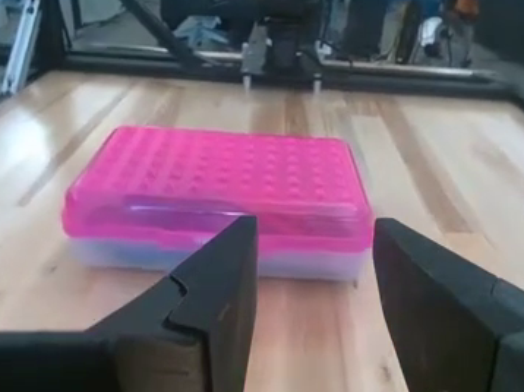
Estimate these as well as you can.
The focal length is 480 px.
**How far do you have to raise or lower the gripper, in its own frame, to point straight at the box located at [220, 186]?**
8.0 cm down

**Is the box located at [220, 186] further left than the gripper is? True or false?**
true

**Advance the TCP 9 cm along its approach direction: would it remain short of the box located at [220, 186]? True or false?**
true

